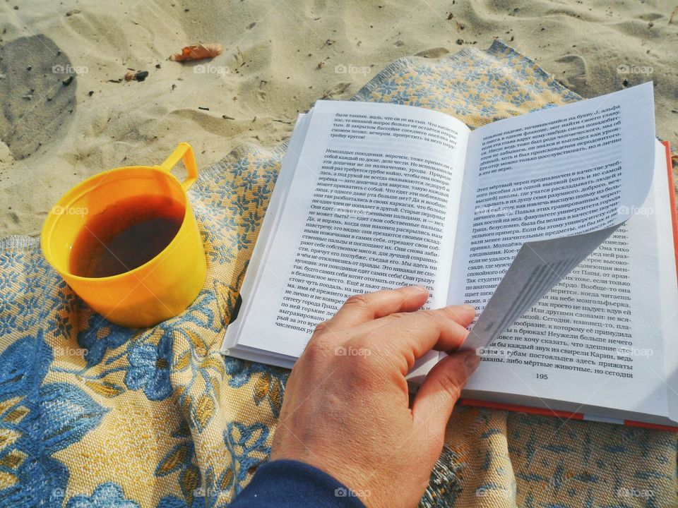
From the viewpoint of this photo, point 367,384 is 31.3 cm away.
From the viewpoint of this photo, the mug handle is 42.0 cm away.
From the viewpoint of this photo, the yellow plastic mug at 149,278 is 35.4 cm away.
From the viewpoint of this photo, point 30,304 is 40.6 cm away.
